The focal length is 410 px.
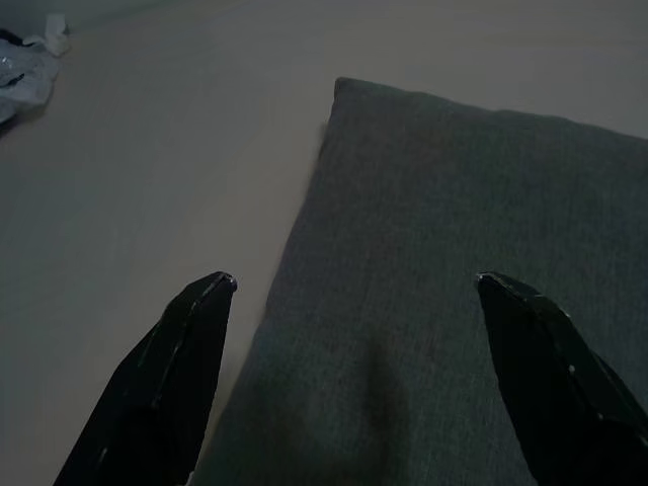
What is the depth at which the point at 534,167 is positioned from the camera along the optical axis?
273 millimetres

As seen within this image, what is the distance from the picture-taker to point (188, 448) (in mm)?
77

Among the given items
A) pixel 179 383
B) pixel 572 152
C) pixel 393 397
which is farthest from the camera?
pixel 572 152

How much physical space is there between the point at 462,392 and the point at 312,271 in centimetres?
10.8

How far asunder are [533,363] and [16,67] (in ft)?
2.784

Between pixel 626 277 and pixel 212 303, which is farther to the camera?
pixel 626 277

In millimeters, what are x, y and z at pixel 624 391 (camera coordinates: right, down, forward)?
(49, 24, 67)

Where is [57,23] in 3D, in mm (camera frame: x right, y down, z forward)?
(-458, -371, 710)

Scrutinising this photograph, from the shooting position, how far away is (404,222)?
0.258 metres

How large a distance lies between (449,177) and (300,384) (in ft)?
0.534

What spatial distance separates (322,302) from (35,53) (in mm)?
741

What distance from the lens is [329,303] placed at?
0.769 feet

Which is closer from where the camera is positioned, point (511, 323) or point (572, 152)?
point (511, 323)

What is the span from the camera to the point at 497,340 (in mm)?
98

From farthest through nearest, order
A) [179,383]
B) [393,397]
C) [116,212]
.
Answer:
[116,212]
[393,397]
[179,383]

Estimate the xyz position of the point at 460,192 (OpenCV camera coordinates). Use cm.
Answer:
(8.7, -3.1, 26.7)

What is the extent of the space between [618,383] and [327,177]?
0.250 m

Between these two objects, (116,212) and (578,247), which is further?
(116,212)

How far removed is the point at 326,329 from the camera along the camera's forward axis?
22.4cm

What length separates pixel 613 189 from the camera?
10.18 inches

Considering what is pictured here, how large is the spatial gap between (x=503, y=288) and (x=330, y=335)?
13.7 centimetres

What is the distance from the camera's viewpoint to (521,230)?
24.5 centimetres

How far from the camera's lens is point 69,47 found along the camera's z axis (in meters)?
0.709
